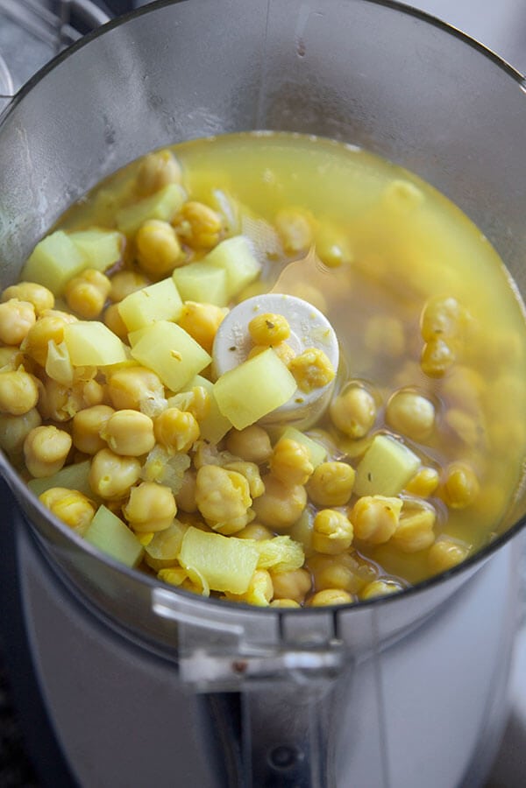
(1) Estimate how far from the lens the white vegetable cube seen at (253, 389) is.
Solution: Maybe 33.6cm.
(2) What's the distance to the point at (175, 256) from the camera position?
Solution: 36.9cm or so.
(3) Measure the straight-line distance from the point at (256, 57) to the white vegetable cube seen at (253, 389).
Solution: The distance is about 9.3cm.
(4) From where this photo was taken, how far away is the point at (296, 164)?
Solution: Close to 39.0cm.
